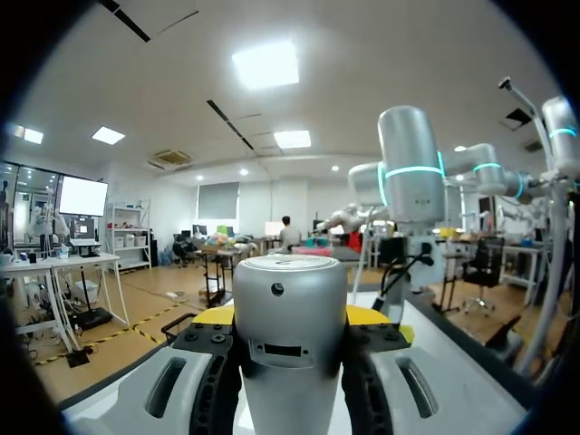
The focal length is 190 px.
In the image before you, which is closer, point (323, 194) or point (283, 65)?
point (283, 65)

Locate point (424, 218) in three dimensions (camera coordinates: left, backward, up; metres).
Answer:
(-0.181, -0.223, 0.008)

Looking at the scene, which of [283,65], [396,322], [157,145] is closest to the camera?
[396,322]

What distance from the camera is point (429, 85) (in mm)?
1387

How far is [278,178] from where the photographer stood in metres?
5.225

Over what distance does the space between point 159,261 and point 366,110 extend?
5732 millimetres

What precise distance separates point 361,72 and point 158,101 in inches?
98.15

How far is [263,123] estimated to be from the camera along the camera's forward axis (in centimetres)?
269.6

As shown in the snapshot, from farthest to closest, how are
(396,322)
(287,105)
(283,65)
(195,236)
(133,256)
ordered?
(195,236), (133,256), (287,105), (283,65), (396,322)

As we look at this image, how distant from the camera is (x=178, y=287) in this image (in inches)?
106.53

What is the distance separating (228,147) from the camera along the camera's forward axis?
11.354 ft

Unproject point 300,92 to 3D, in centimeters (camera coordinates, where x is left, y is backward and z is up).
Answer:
(-7.1, -196.0, 161.7)

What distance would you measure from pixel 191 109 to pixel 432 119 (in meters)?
3.529

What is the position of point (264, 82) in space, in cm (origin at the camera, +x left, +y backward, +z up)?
(32.7, -163.6, 152.1)

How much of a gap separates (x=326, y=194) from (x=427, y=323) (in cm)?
498.0

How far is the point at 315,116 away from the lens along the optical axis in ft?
8.232

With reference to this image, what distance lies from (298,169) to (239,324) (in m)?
4.801

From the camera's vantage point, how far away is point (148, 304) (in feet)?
6.031

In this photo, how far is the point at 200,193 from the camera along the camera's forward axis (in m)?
5.198

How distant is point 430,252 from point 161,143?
13.228ft

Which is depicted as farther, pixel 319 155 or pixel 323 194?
pixel 323 194

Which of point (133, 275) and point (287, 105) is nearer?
point (287, 105)

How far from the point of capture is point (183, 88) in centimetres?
154.3
